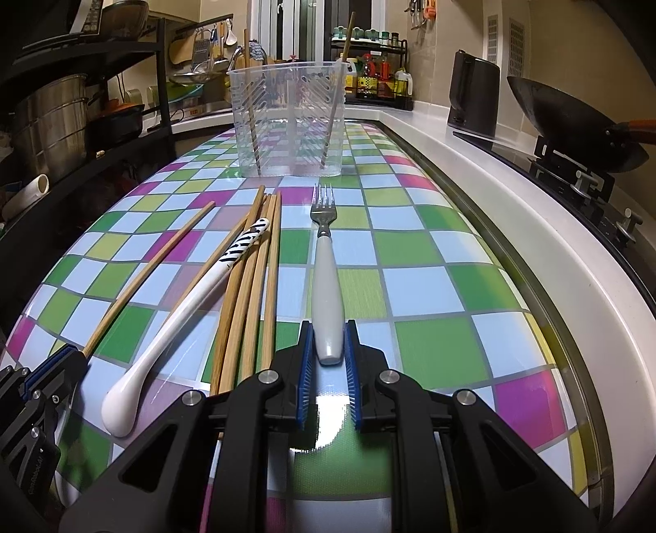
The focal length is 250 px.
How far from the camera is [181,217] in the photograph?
0.235m

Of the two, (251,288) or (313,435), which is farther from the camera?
(251,288)

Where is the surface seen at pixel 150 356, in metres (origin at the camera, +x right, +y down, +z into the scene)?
(-0.096, 0.047, 0.105)

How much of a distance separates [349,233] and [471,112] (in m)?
0.631

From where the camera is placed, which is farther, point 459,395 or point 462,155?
point 462,155

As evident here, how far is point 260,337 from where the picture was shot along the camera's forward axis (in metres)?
0.129

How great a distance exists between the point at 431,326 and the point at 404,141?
1.640 feet

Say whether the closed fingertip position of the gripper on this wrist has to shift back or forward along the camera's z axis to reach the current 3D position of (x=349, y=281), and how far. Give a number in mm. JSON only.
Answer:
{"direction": "forward", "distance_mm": 36}

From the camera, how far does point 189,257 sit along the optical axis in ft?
0.603

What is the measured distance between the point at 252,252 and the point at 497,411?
0.184 metres

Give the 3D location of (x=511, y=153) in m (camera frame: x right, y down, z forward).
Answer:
(0.369, -0.231, 0.364)

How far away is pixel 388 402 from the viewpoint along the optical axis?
0.229ft

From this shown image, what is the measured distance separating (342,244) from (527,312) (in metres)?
0.153

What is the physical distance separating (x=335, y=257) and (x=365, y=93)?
3.943 ft

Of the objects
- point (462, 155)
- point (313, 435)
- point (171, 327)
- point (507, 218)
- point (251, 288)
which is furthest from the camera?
point (462, 155)

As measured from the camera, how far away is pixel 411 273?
17.0 cm

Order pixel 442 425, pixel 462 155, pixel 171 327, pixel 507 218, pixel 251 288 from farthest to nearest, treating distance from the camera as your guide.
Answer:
pixel 462 155 → pixel 507 218 → pixel 251 288 → pixel 171 327 → pixel 442 425

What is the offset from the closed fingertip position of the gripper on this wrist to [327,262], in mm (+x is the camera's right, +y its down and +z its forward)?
(-1, -41, 37)

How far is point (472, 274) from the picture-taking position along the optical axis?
0.546 feet

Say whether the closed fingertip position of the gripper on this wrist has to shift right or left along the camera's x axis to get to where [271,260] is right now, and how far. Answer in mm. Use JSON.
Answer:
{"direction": "left", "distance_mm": 40}

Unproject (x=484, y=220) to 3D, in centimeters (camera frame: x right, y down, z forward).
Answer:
(16.1, -5.0, 21.9)

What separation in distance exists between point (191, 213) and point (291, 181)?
13.0 centimetres

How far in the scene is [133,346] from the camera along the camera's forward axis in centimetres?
11.6

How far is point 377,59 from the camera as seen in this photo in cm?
93.5

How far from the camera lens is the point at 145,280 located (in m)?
0.161

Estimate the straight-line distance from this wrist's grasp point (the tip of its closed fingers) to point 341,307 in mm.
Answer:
19

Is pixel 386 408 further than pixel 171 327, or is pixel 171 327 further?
pixel 171 327
